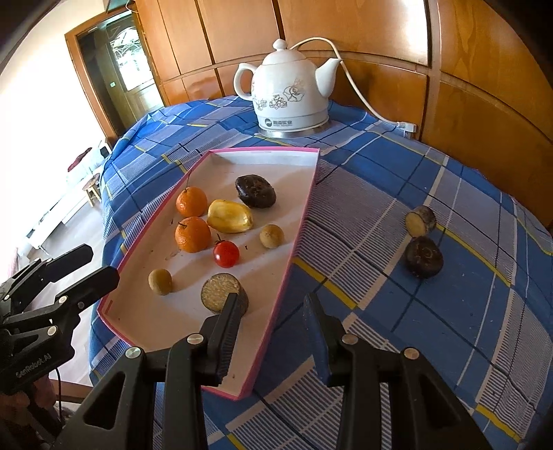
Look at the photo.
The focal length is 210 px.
In reality, the small round fruit at (271, 236) is 24 mm wide.
Seen from the camera, the tray lies at a depth of 187 mm.
The dark round fruit at (423, 255) sits 164 mm from the camera.
